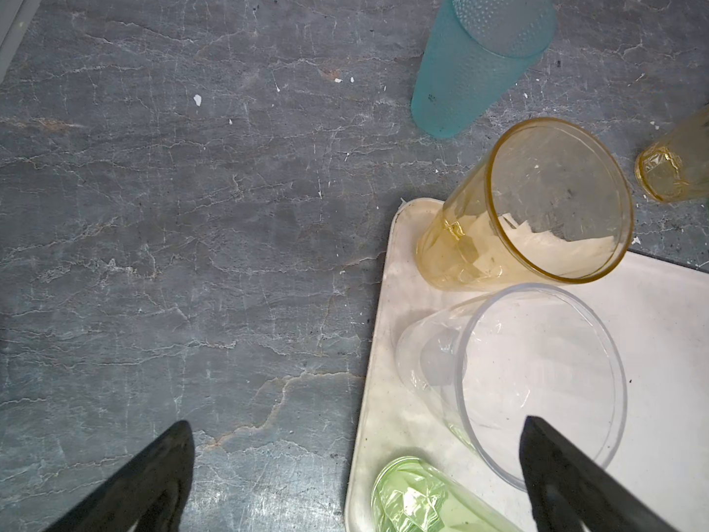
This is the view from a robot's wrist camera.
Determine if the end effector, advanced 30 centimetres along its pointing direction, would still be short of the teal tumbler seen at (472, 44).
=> no
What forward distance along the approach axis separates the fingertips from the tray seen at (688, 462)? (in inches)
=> about 5.0 inches
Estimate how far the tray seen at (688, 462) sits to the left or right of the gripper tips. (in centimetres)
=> right 30.3 centimetres
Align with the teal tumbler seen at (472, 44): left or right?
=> right
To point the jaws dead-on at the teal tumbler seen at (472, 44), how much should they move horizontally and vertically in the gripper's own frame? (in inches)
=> right 3.0 inches / up 4.2 inches
